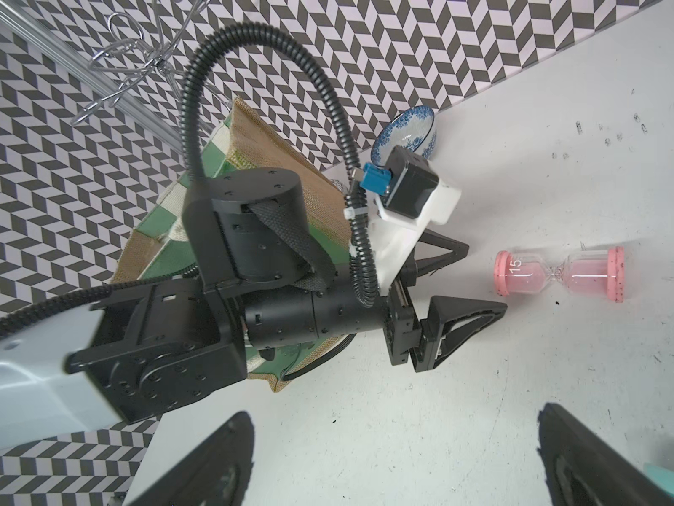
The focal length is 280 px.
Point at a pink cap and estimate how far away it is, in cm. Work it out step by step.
Location: (617, 251)
Opposite edges: (614, 301), (617, 246)
Size in pixels = sqrt((617 - 614)^2 + (301 - 246)^2) = 55 px
Actual size ≈ 4.2 cm
Depth = focal length * actual size / size in pixels = 280 * 4.2 / 55 = 21.4 cm
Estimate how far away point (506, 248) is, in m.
0.319
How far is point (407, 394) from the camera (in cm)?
30.4
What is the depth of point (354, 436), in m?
0.315
